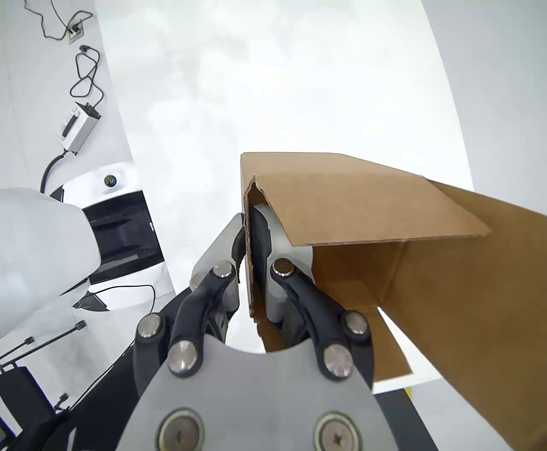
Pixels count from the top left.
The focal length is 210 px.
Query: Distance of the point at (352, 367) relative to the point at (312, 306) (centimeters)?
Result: 2.1 centimeters
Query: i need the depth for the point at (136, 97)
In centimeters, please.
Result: 38.6 centimeters
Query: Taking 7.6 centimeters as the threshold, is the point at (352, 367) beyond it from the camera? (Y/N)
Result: N
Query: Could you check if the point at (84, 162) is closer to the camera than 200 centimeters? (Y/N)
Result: Y
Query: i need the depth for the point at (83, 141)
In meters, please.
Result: 1.061 meters
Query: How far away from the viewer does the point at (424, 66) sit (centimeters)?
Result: 32.4 centimeters
